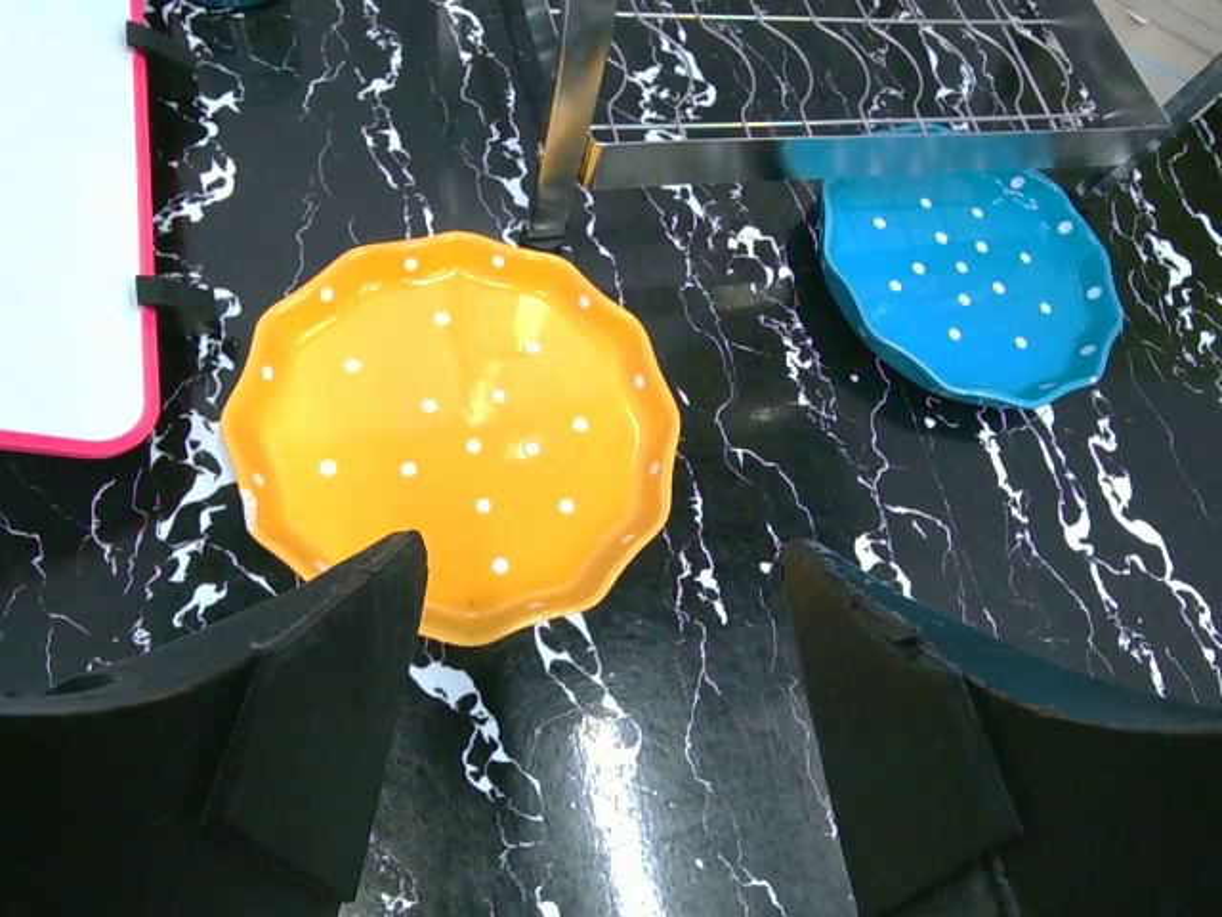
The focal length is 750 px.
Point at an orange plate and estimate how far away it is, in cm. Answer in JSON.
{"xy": [451, 390], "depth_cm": 34.5}
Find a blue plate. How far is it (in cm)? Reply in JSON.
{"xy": [969, 276], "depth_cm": 44.6}
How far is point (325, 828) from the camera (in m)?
0.100
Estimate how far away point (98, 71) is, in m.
0.334
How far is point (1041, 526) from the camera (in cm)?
40.3
